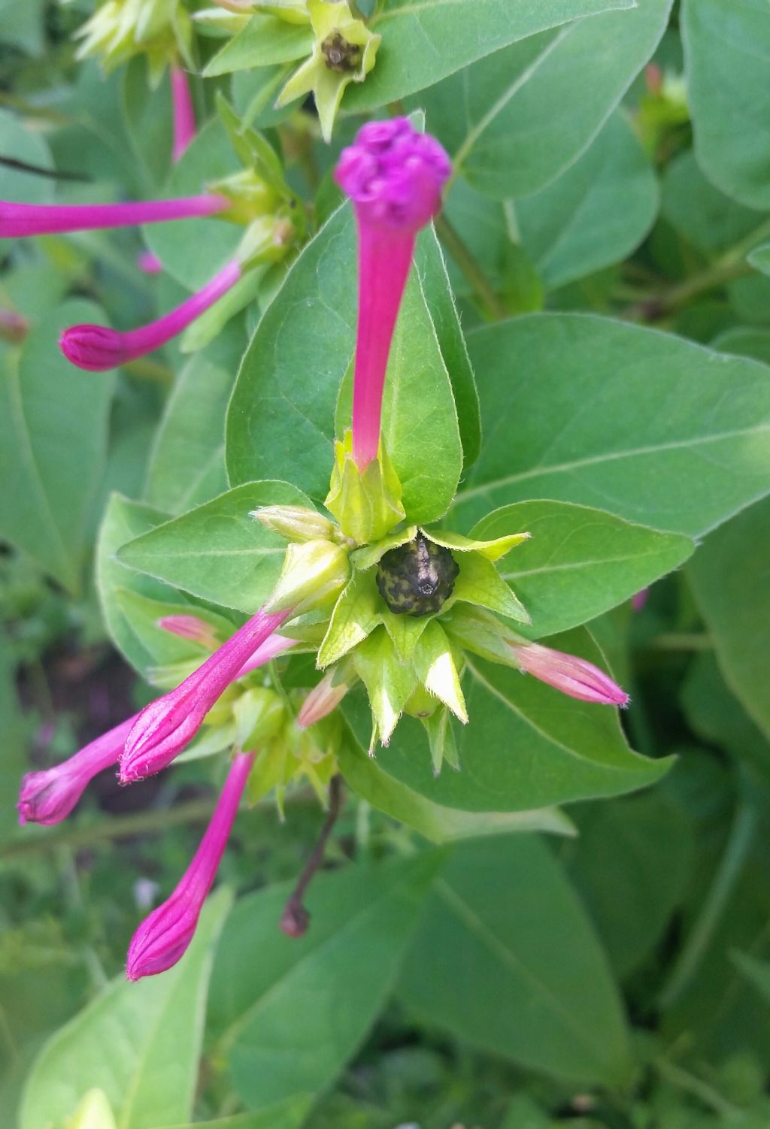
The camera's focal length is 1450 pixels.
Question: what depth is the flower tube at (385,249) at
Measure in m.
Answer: 0.117 metres

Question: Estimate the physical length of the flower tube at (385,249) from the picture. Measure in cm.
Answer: 2.8 centimetres

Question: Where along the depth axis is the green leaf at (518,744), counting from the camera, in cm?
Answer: 15.4 centimetres

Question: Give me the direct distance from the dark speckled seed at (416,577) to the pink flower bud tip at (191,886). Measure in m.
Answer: 0.040 metres

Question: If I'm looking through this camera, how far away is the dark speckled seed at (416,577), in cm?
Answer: 13.5 centimetres

